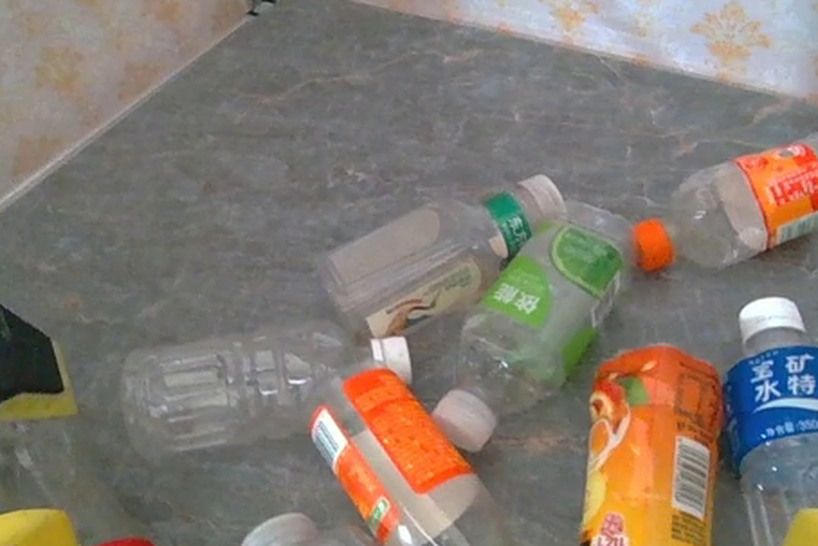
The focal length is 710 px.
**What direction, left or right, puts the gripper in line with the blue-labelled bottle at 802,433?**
Right.

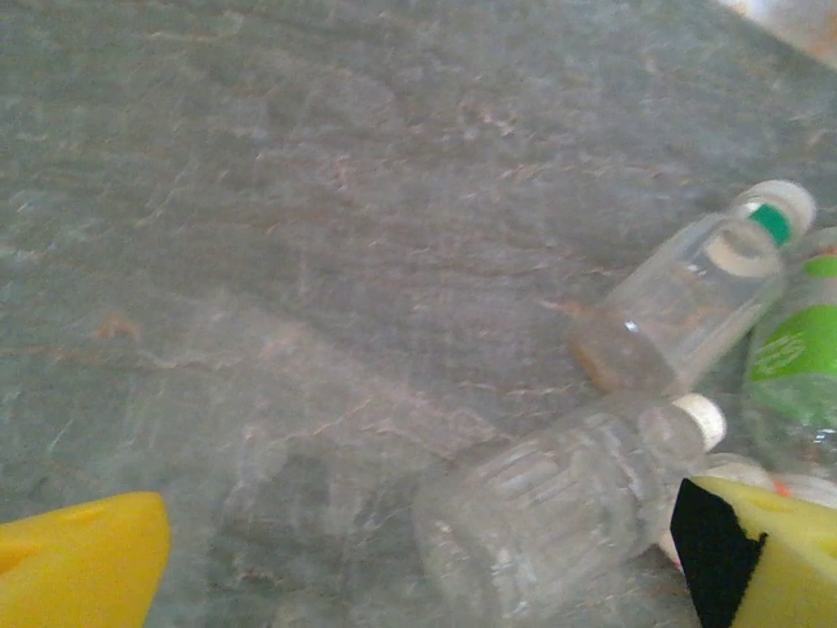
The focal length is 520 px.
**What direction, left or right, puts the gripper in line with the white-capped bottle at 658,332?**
Right.

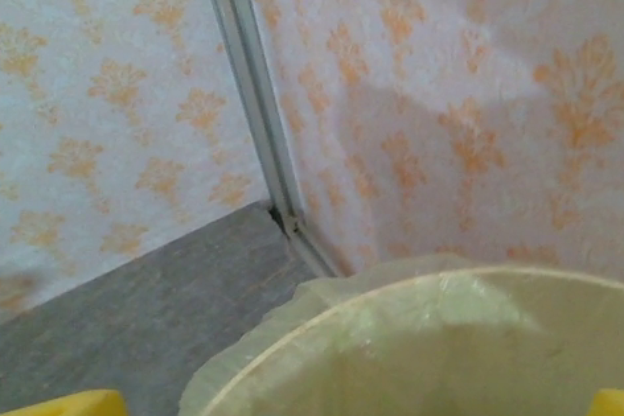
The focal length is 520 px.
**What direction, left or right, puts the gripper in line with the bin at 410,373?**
Right.

